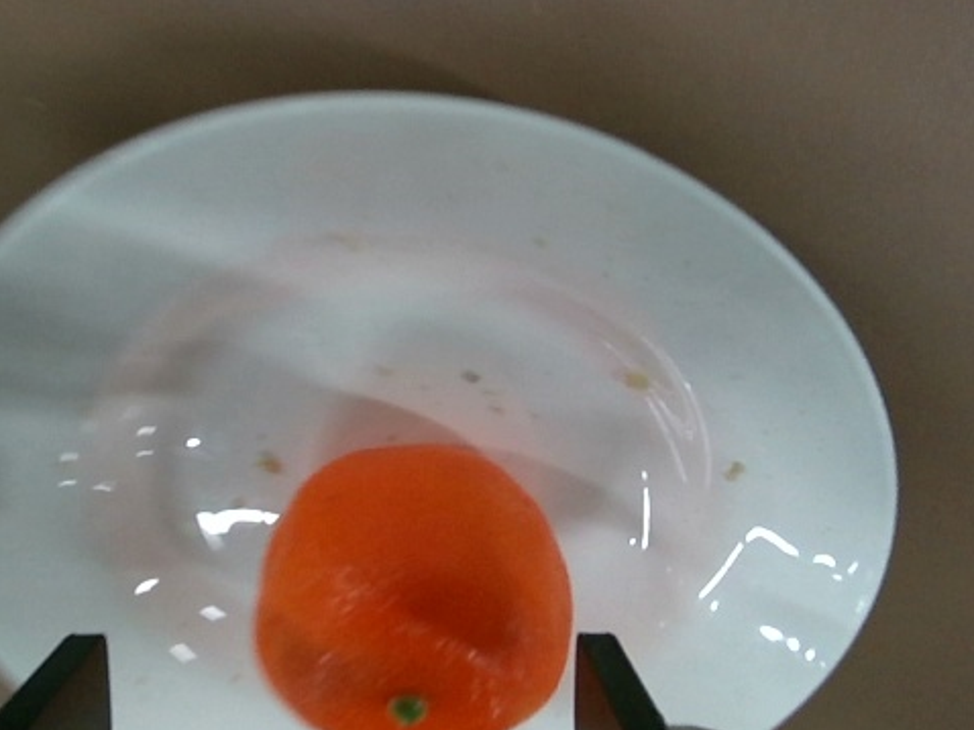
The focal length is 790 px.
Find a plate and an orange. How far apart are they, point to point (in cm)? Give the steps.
Plate: pixel (23, 323), depth ≈ 17.7 cm
Orange: pixel (412, 598), depth ≈ 16.7 cm
Gap across the image ≈ 10.5 cm
Depth gap = 17.7 - 16.7 = 1.0 cm
Total distance = sqrt(gap across the image^2 + depth gap^2) = sqrt(10.5^2 + 1.0^2) = 10.5 cm
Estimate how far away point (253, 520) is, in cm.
22.3
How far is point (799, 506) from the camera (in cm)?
19.1
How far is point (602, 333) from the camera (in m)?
0.19
